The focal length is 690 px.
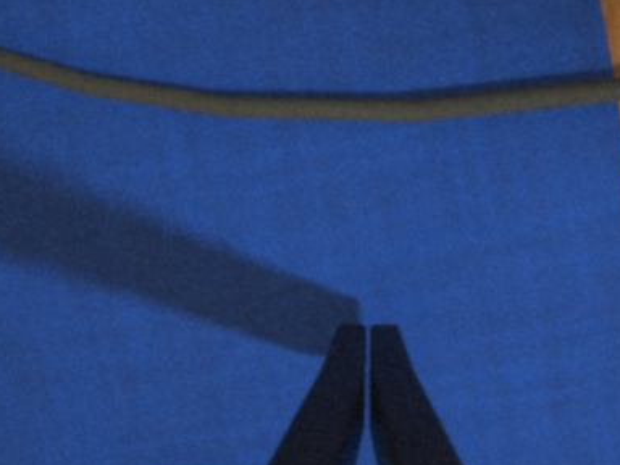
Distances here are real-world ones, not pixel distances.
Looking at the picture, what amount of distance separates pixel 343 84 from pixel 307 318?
0.168 feet

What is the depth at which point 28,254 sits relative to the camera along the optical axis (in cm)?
16.9

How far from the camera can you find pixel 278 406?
158mm

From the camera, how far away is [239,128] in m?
0.15

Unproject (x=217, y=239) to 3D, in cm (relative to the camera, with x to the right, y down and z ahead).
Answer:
(-2.0, 0.2, 15.6)

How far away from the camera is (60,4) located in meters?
0.16

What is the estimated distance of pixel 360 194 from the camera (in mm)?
146

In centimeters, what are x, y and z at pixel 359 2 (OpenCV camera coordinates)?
(1.0, -4.7, 14.0)

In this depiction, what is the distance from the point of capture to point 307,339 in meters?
0.15

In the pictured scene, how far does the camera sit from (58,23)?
0.518 feet

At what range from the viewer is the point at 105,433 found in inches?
6.74

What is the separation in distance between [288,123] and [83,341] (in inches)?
2.83

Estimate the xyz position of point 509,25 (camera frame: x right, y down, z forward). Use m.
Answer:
(0.039, -0.041, 0.133)

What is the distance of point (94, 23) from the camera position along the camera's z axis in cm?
15.6
